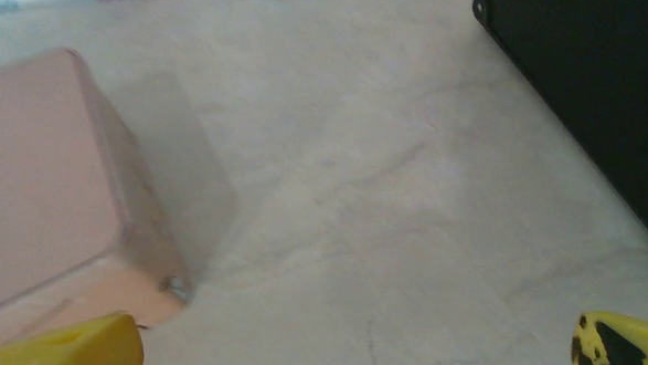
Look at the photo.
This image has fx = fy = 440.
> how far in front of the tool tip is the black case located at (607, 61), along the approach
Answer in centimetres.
19.3 cm
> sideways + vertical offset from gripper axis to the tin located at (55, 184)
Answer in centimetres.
left 15.3 cm and down 3.0 cm
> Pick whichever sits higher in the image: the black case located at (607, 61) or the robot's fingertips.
the black case located at (607, 61)
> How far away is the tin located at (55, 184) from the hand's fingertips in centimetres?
20.1 cm
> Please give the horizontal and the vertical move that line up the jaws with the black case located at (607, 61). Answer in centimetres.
right 15.3 cm and up 1.9 cm
